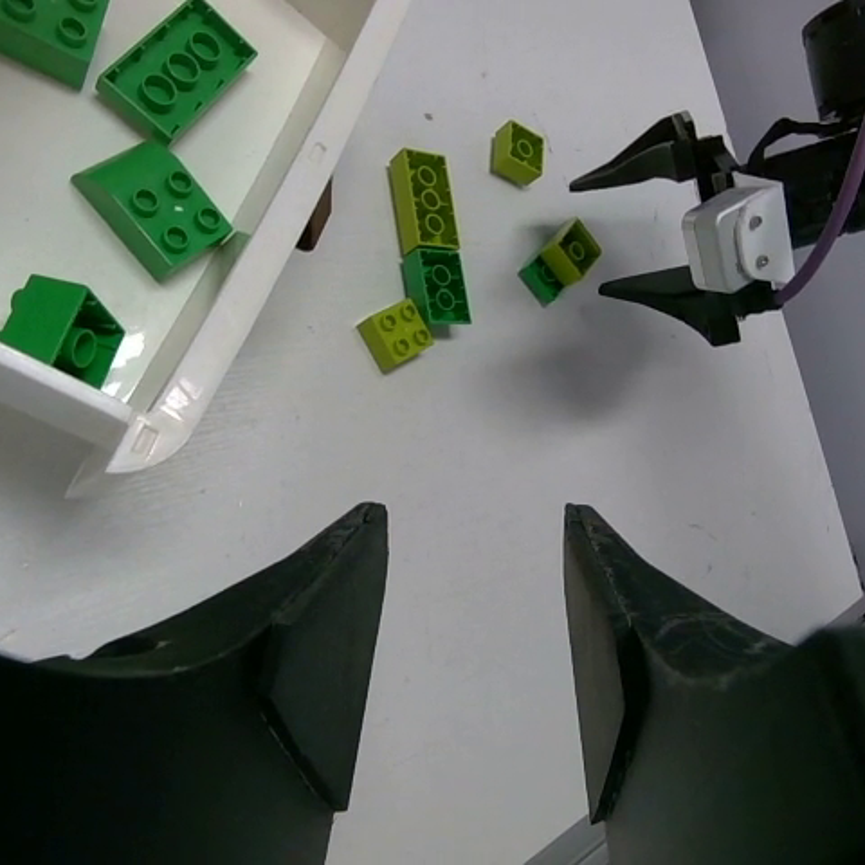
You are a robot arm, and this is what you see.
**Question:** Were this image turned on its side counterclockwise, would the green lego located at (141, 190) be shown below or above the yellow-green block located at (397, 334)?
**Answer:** below

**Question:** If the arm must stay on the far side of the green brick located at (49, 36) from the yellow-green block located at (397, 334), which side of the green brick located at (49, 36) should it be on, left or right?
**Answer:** left

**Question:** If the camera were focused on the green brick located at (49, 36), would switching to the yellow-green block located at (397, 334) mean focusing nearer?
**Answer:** no

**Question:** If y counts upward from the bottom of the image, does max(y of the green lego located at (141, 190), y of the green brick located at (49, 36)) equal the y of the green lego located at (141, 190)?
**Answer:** no

